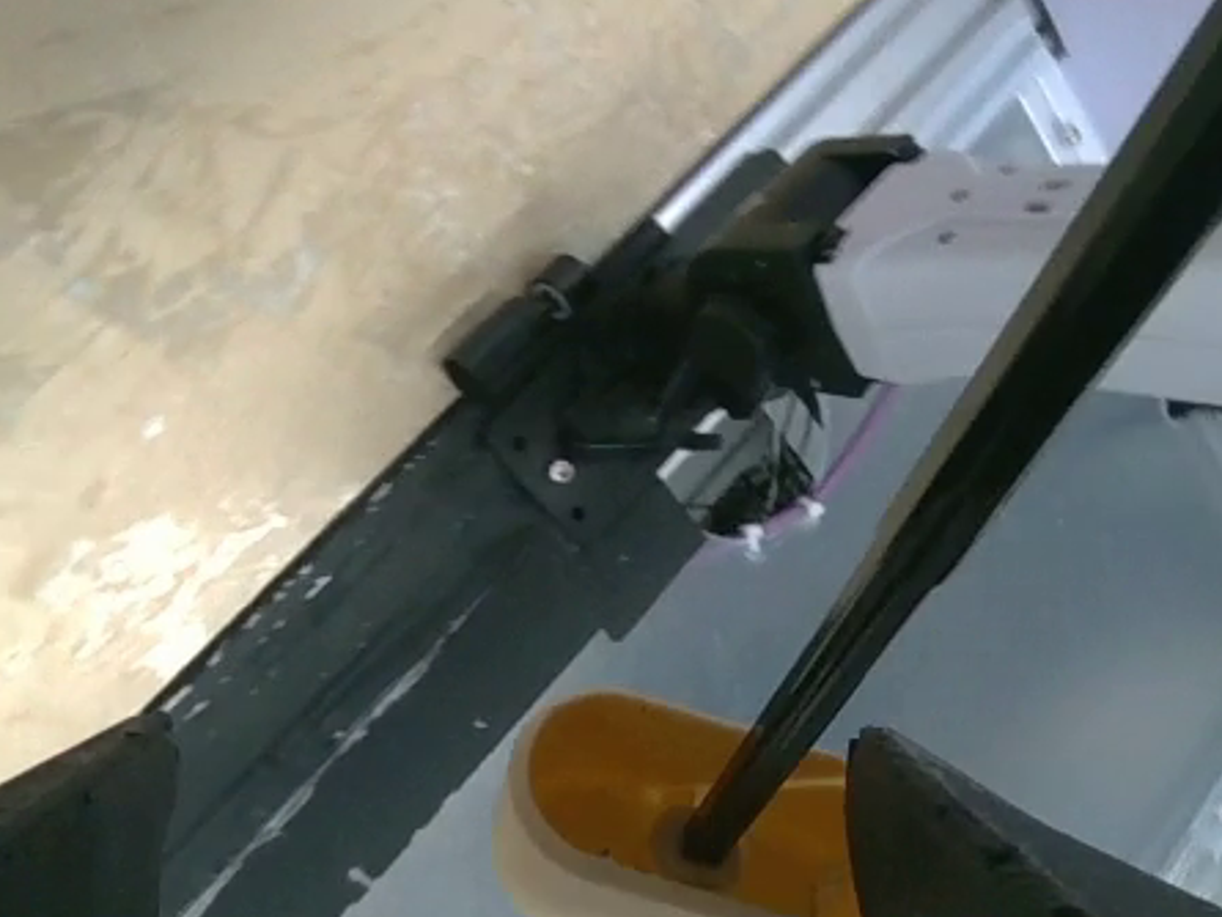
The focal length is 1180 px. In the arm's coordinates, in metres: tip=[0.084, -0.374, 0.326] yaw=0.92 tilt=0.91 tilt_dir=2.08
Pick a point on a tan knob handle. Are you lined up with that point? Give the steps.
Tan knob handle: pixel (630, 830)
Going straight down, the gripper lands at: (138, 591)
Error right in the image ≈ 0.014 m
Error up in the image ≈ -0.012 m
Image right, in the arm's axes = (cos(yaw), sin(yaw)) = (cos(0.92), sin(0.92)) = (0.606, 0.796)
Image up, in the arm's axes = (-sin(yaw), cos(yaw)) = (-0.796, 0.606)
Move = error right * image right + error up * image up = 0.014 * (0.606, 0.796) + (-0.012) * (-0.796, 0.606) = (0.018, 0.004) m
New position = tip + move = (0.084, -0.374) + (0.018, 0.004) = (0.102, -0.370) m
Length of the move = sqrt(0.018^2 + 0.004^2) = 0.018 m
Lined up (within 0.02 m)? 0.018 < 0.02, so yes
